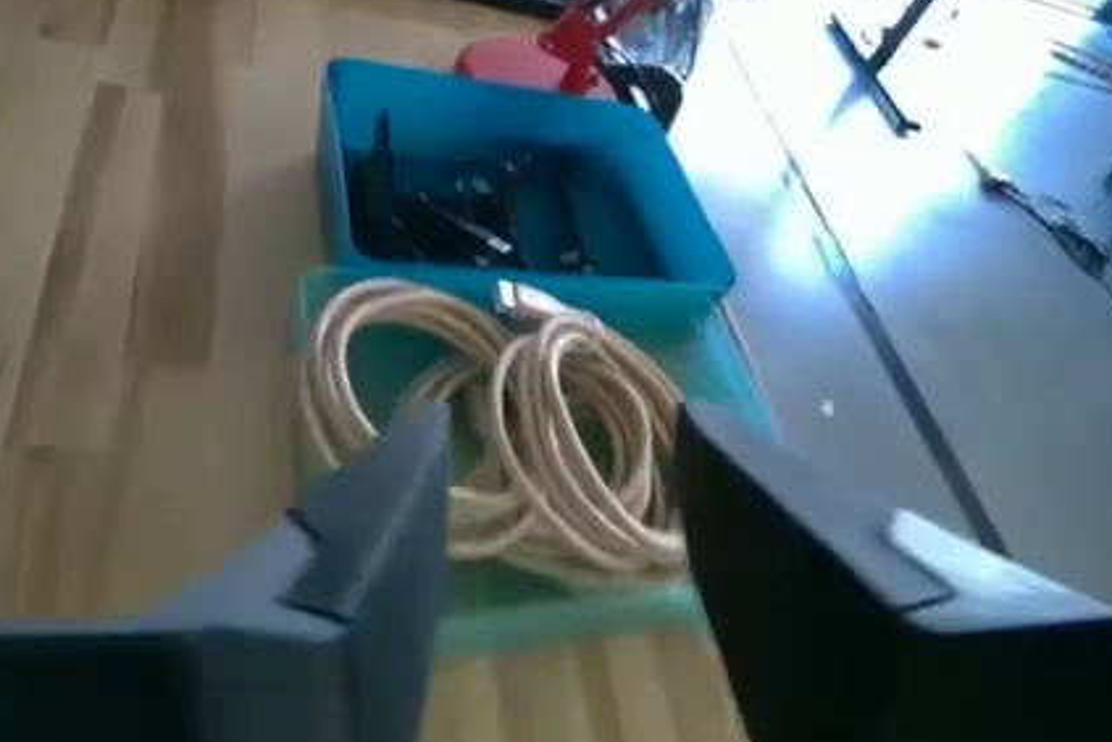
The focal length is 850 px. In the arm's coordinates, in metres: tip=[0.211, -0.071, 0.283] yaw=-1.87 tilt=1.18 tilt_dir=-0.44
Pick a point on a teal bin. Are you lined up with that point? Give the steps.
Teal bin: pixel (513, 611)
Going straight down, the gripper lands: below the picture
Error right in the picture ≈ 0.096 m
Error up in the picture ≈ 0.117 m
Picture right, in the arm's axes = (cos(yaw), sin(yaw)) = (cos(-1.87), sin(-1.87)) = (-0.295, -0.956)
Picture up, in the arm's axes = (-sin(yaw), cos(yaw)) = (0.956, -0.295)
Move = error right · picture right + error up · picture up = 0.096 · (-0.295, -0.956) + 0.117 · (0.956, -0.295) = (0.084, -0.126) m
Target = tip + move = (0.211, -0.071) + (0.084, -0.126) = (0.295, -0.197) m
Length of the move = √(0.084² + (-0.126)²) = 0.151 m
Lined up (within 0.02 m)? 0.151 ≥ 0.02, so no
